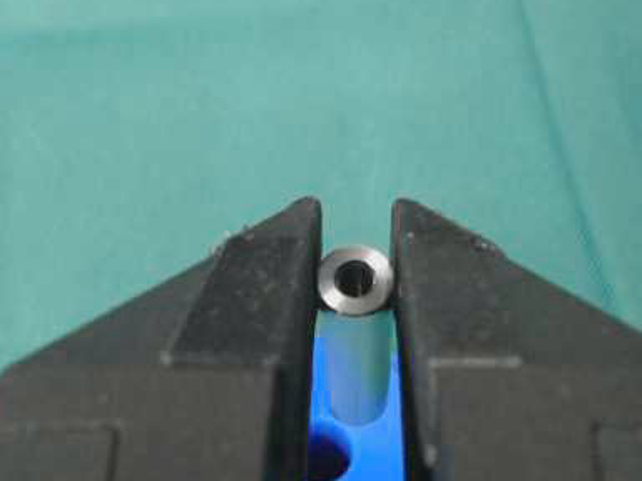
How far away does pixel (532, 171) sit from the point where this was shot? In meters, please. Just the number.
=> 0.31
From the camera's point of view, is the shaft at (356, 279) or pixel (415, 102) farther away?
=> pixel (415, 102)
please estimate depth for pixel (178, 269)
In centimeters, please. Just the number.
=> 30
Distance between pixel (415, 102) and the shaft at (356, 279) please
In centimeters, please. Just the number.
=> 18
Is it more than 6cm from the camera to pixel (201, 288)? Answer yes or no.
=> Yes.
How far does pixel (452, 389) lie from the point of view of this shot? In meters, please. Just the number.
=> 0.10
